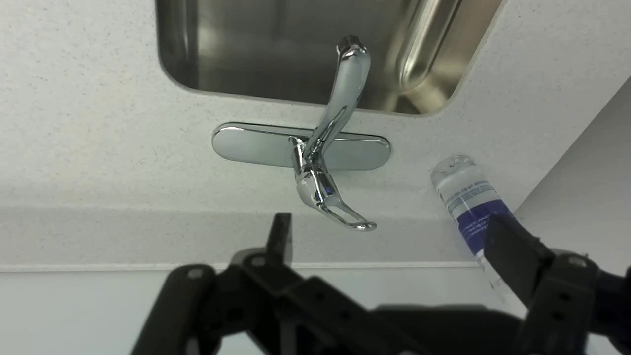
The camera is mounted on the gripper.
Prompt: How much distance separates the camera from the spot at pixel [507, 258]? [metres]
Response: Approximately 0.141 m

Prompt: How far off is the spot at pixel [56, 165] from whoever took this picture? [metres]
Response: Approximately 0.468 m

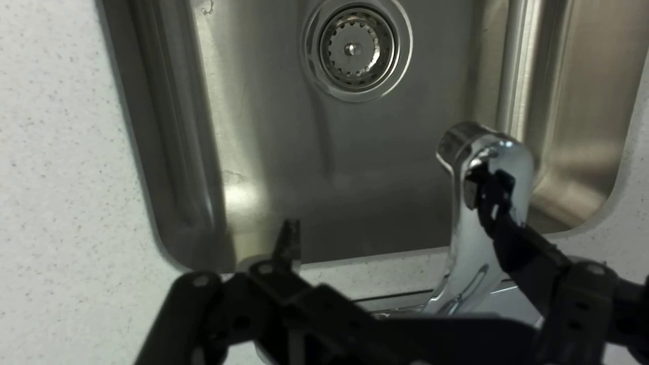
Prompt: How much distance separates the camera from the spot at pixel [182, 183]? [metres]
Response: Approximately 0.378 m

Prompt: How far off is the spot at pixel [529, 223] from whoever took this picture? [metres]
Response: Approximately 0.376 m

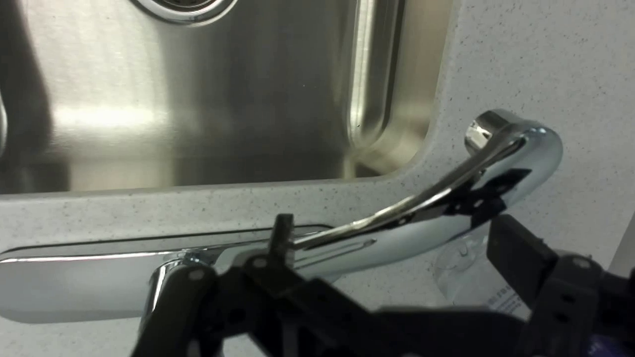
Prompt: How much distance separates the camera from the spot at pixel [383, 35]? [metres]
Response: Approximately 0.362 m

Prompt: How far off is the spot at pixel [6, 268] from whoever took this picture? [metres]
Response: Approximately 0.237 m

